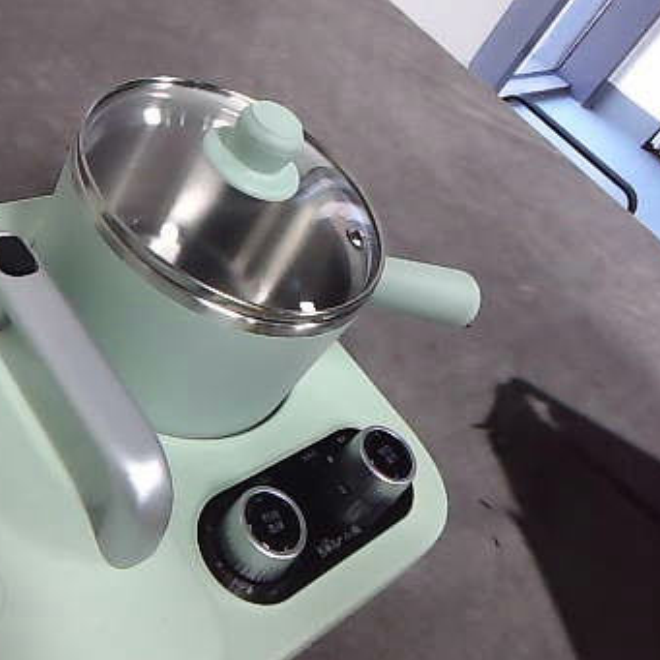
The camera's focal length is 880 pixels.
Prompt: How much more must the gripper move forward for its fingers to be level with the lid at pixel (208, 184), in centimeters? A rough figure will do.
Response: 27cm.

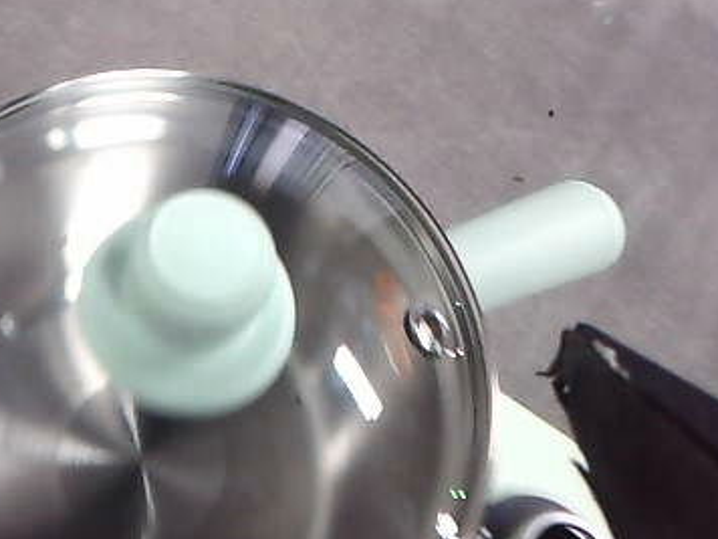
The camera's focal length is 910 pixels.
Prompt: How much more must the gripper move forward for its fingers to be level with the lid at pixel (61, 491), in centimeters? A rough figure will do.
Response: 6cm.

